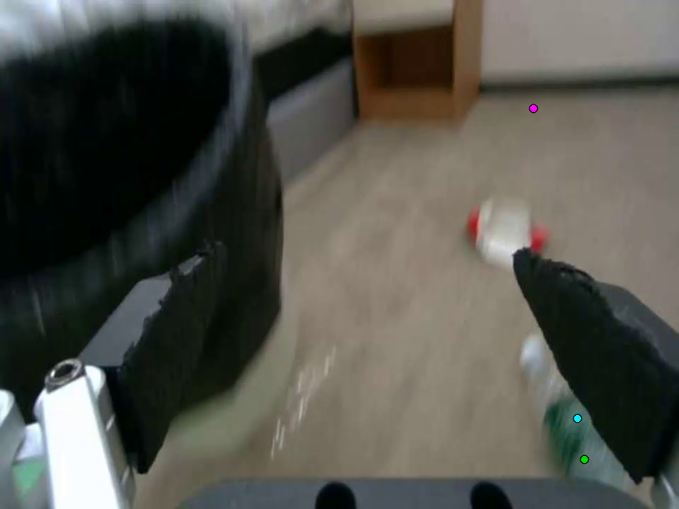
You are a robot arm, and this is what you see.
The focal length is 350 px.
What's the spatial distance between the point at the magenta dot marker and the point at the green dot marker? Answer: about 113.2 centimeters
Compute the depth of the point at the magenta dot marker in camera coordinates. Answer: about 125.3 centimeters
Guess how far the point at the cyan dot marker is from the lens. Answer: about 41.3 centimeters
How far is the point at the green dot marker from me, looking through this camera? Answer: about 38.4 centimeters
